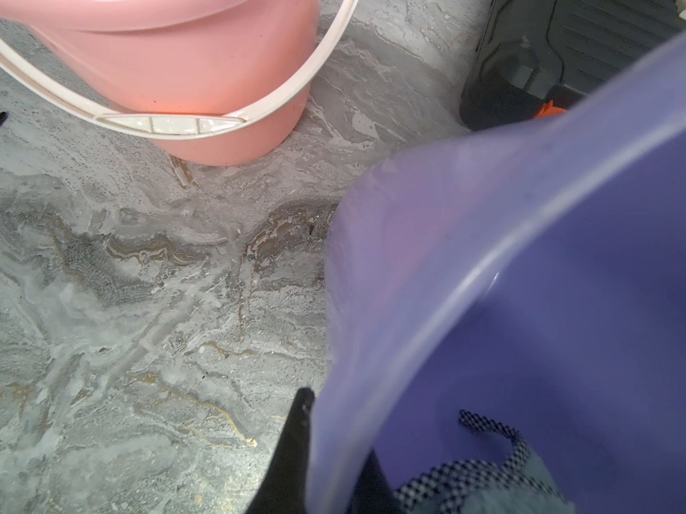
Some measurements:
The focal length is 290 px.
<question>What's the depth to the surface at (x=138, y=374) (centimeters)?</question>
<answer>The surface at (x=138, y=374) lies at roughly 22.7 cm from the camera.</answer>
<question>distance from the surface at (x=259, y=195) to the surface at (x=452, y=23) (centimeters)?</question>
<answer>The straight-line distance between the surface at (x=259, y=195) and the surface at (x=452, y=23) is 27.6 cm.</answer>
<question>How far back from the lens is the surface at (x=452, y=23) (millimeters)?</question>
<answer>Measured from the camera, the surface at (x=452, y=23) is 313 mm away.</answer>
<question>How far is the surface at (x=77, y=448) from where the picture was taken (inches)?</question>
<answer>The distance from the camera to the surface at (x=77, y=448) is 8.4 in.</answer>
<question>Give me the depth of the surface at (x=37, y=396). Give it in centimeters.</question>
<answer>Measured from the camera, the surface at (x=37, y=396) is 22.0 cm away.</answer>
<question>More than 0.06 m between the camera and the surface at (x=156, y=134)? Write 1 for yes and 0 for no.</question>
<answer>1</answer>
